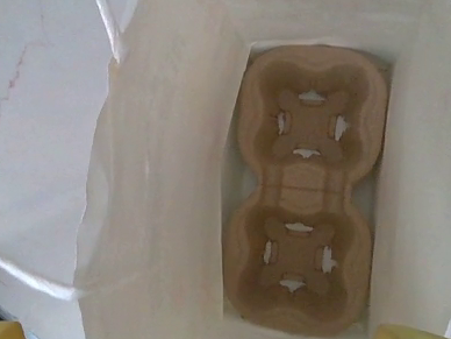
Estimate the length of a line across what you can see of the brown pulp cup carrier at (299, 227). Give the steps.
True size ≈ 21.1 cm
Opposite edges: (289, 331), (317, 47)
Size in pixels = √((317 - 289)² + (331 - 47)²) = 285 px
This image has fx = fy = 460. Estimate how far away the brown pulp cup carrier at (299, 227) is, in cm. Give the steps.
Distance from the camera = focal length · true size / size in pixels = 460 · 21.1 / 285 = 34.1 cm
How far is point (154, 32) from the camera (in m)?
0.17
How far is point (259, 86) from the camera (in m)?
0.35
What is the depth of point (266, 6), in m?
0.27
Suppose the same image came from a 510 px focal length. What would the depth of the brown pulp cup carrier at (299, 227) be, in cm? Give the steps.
Distance from the camera = focal length · true size / size in pixels = 510 · 21.1 / 285 = 37.8 cm
